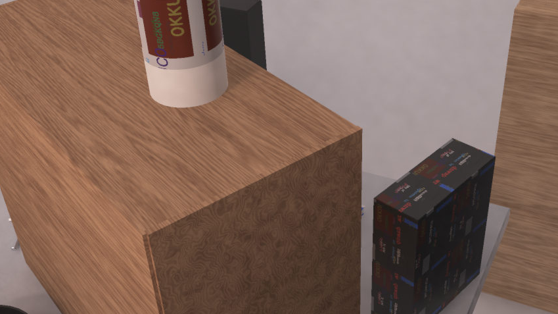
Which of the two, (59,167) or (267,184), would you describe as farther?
(59,167)

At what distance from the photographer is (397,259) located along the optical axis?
88.5 centimetres

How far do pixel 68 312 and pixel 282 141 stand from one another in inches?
18.58

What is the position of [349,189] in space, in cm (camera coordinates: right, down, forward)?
(6.4, 2.9, 67.9)

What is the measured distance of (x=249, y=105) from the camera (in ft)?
2.272

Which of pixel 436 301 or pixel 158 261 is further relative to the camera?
pixel 436 301

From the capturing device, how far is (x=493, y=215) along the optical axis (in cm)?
112.9

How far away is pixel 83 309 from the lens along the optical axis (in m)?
0.868

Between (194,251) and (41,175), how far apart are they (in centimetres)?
25.1

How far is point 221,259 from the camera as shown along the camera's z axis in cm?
61.5

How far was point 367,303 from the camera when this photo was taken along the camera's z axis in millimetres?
1000

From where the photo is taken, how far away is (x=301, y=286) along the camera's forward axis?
700 mm

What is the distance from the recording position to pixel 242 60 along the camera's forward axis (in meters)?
0.764

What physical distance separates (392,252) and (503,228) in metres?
0.302

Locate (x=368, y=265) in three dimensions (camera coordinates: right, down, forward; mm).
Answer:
(126, 153, 1057)

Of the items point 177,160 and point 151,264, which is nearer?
point 151,264

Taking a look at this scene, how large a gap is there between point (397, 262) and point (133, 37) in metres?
0.399
